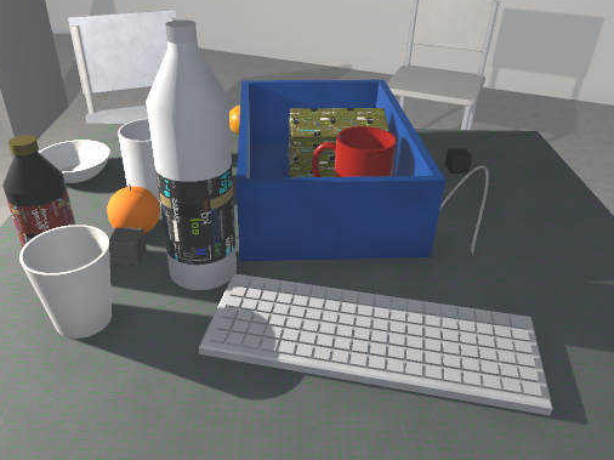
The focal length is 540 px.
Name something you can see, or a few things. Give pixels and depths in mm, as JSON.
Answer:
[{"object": "block", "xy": [128, 246], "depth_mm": 688}, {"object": "bottle", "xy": [35, 191], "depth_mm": 620}, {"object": "cube", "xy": [458, 160], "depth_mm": 938}, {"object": "keyboard", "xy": [381, 341], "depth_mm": 587}]

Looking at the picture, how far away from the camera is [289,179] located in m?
0.669

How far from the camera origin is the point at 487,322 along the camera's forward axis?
61.9cm

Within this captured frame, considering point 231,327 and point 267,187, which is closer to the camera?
point 231,327

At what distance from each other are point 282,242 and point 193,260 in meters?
0.125

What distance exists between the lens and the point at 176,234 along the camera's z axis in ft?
2.065

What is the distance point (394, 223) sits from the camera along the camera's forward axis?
2.327ft

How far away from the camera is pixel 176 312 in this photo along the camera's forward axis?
636 millimetres

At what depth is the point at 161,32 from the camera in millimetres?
2213

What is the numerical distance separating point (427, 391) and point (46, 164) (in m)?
0.503

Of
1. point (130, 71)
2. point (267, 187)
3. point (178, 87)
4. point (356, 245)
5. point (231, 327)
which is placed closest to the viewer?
point (178, 87)

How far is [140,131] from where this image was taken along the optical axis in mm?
855

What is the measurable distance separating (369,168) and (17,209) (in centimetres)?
46.0

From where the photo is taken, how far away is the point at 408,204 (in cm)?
69.4

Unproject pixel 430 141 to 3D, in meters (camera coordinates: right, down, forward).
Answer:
(0.239, -0.172, 1.060)

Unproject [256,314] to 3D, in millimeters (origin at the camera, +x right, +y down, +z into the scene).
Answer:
(-57, 97, 614)

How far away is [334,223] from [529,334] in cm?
26.1

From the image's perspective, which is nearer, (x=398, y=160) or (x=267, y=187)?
(x=267, y=187)
